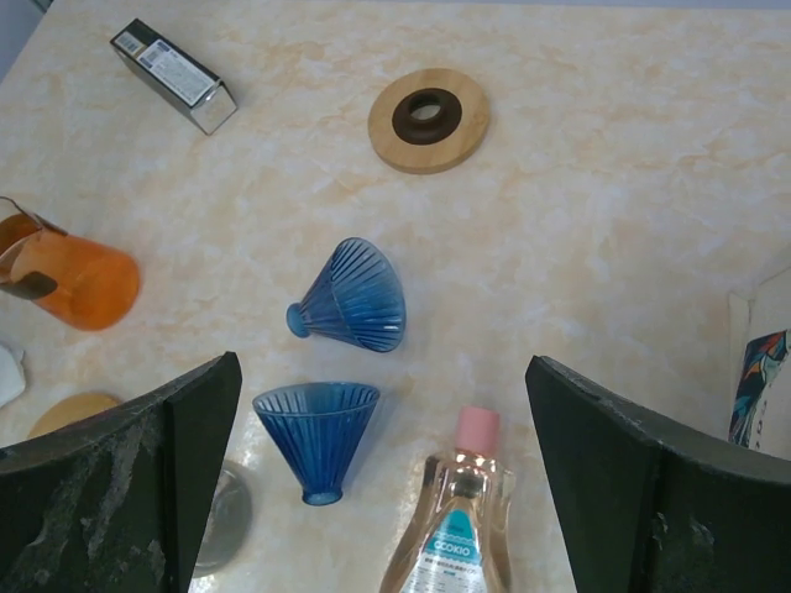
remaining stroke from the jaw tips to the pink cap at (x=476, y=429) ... 2.7 in.
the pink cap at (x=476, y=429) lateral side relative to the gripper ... Right.
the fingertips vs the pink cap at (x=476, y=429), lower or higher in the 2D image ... Higher.
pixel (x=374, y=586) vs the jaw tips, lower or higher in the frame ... Lower.
